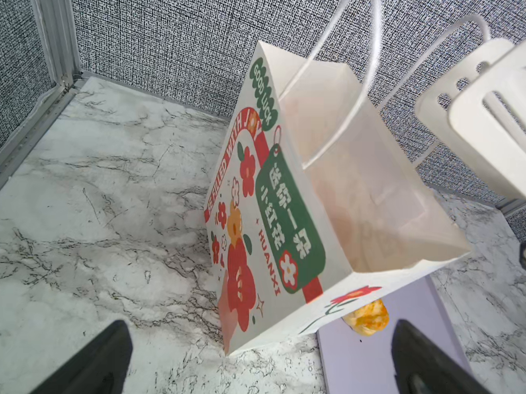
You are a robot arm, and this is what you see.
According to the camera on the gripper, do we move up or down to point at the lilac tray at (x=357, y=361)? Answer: down
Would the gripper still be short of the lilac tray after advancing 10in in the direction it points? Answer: nope
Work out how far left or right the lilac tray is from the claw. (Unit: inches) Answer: right by 5.6in
